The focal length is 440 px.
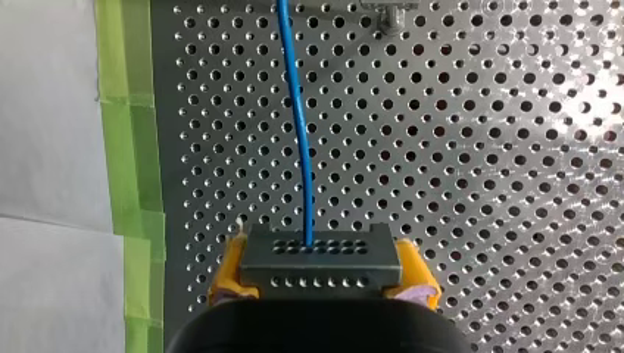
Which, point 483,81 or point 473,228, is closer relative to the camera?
point 483,81

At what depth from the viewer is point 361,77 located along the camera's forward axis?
1.141 feet

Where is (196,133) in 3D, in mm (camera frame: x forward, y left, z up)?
(376, 100, 47)

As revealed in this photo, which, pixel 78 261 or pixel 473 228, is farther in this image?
pixel 78 261

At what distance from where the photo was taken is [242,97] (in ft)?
1.204

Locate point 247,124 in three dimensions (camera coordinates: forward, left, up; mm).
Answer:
(367, 55, 54)

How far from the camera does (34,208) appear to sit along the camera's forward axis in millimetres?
424

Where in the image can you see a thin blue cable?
[298, 125]

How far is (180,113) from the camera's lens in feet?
1.233

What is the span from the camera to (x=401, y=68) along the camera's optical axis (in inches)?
13.29

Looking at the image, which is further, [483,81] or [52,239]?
[52,239]

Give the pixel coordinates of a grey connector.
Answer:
(317, 255)

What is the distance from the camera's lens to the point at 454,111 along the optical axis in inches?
13.30

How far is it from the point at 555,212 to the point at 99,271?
0.404 metres

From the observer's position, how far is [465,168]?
345mm

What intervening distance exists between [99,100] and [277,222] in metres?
0.187

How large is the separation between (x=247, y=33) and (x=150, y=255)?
0.217 meters

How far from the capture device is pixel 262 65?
1.162 ft

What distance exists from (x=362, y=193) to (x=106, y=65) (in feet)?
0.793
